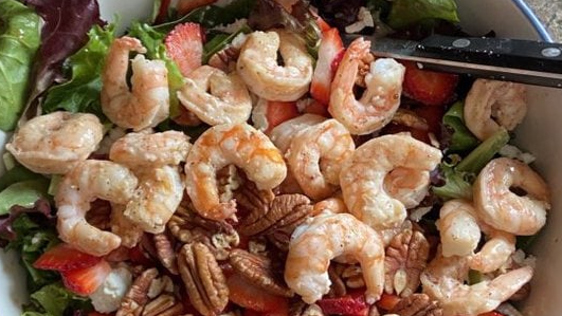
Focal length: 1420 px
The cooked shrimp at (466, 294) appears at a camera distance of 63 centimeters.
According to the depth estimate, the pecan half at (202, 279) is 63 centimeters from the camera.
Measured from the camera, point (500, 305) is 65 centimeters away.
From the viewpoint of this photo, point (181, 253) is 63 centimeters away.
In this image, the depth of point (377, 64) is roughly 66 centimeters.
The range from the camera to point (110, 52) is 64 centimeters.
